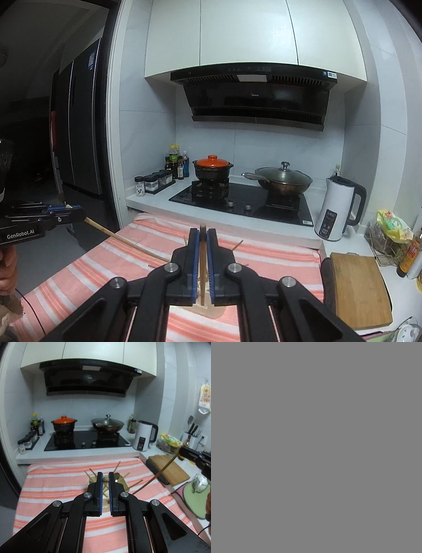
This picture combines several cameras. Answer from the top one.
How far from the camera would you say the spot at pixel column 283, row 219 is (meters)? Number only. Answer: 0.746
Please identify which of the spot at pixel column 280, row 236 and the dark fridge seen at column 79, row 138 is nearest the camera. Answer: spot at pixel column 280, row 236
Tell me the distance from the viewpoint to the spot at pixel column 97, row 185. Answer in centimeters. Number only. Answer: 93.7
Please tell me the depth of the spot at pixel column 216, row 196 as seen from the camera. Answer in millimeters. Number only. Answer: 982
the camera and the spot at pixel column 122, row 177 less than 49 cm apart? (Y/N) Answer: N
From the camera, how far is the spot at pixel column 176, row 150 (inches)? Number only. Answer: 51.3
